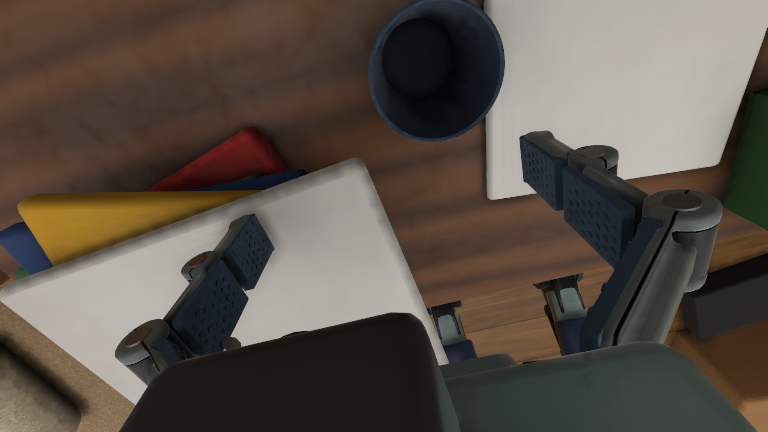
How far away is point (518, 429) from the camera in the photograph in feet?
0.131

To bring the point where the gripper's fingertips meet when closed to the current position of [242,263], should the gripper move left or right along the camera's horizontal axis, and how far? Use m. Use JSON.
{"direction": "left", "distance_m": 0.067}

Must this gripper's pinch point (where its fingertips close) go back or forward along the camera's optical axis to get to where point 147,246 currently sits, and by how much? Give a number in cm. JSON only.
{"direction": "forward", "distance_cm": 3.1}

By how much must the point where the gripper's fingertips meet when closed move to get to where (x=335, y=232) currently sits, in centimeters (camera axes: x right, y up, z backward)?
(-3.0, -2.0, -2.7)

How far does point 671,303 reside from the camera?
74mm

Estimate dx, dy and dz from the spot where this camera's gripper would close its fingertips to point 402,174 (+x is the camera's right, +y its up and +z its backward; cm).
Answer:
(1.5, 2.7, -12.5)

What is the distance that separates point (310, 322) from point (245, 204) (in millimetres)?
99

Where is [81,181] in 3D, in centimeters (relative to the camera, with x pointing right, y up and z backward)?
(-27.2, 3.1, -29.7)

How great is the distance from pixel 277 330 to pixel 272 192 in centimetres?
11.0

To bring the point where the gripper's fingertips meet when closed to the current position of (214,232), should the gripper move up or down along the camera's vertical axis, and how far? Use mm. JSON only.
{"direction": "down", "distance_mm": 20}

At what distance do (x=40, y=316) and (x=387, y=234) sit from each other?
0.251 meters

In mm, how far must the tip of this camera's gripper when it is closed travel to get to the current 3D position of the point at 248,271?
76

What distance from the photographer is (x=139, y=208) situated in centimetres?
21.0

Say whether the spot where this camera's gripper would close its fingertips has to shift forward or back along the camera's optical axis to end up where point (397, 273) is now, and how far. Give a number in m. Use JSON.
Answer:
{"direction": "forward", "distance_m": 0.044}

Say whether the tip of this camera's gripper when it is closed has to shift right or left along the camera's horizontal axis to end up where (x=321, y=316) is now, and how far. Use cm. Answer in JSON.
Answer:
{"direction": "left", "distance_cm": 4.6}

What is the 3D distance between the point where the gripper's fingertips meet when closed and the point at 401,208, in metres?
0.143

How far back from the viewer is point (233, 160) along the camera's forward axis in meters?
0.262

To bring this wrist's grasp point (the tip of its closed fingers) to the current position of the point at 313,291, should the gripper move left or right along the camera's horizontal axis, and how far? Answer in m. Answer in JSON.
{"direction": "left", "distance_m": 0.049}

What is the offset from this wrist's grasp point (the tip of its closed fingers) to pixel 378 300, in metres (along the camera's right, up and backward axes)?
(-0.005, -0.068, -0.055)

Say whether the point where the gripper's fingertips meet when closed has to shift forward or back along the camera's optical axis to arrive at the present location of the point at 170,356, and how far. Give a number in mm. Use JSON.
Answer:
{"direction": "back", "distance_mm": 74}
